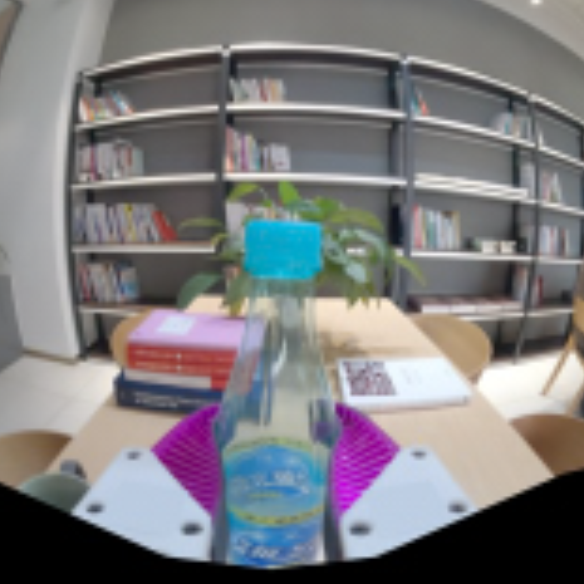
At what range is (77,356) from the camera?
1.969 metres

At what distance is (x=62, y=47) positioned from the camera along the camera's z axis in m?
1.329

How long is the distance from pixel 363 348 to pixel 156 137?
196.1 centimetres

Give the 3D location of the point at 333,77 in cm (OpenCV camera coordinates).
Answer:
(29.7, -141.2, 183.7)

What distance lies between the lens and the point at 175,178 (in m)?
1.733

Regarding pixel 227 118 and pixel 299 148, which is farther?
pixel 299 148

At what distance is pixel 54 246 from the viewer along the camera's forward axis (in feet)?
5.619

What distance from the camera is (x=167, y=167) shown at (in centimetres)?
196.4

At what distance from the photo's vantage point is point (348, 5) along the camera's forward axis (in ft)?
5.541

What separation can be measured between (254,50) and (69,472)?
212.1 cm

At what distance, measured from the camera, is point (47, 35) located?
127.0 cm

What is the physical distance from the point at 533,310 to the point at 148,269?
2865mm

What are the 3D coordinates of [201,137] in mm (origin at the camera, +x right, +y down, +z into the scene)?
(-582, -1003, 1923)

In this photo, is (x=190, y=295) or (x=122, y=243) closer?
(x=190, y=295)

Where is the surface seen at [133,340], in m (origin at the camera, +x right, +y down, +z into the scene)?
(-0.244, 0.079, 0.467)

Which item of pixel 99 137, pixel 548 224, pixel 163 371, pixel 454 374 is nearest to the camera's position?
pixel 163 371

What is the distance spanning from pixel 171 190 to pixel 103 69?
3.385 ft

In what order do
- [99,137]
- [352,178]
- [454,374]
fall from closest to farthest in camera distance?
[454,374] → [352,178] → [99,137]

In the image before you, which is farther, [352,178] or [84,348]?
[84,348]

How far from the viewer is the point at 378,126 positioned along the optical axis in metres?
1.934

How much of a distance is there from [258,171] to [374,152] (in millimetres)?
792

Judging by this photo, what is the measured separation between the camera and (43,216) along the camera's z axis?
5.428ft

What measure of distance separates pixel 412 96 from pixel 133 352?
82.33 inches
